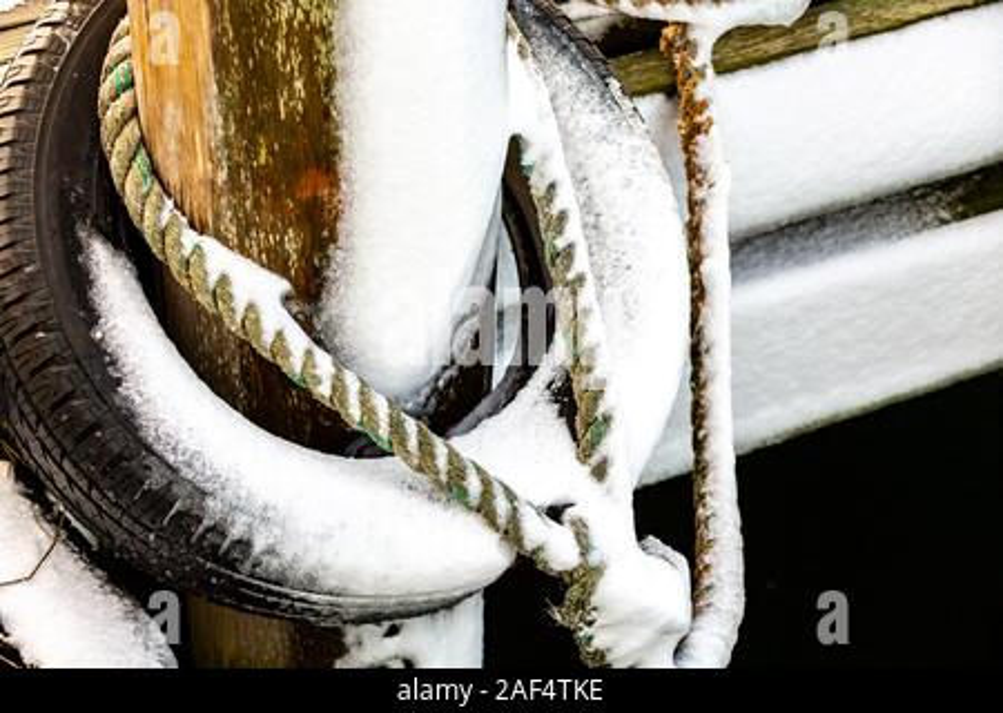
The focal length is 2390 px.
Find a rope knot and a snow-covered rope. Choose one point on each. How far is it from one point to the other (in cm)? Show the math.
Rope knot: pixel (629, 607), depth: about 189.6 cm
Snow-covered rope: pixel (406, 435), depth: about 176.9 cm
Difference across the image: about 22.2 cm
Depth difference = 189.6 - 176.9 = 12.7 cm
Total distance = sqrt(difference across the image^2 + depth difference^2) = sqrt(22.2^2 + 12.7^2) = 25.6 cm
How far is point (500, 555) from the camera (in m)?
1.814
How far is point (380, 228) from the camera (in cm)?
177.6
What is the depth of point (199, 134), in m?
1.763
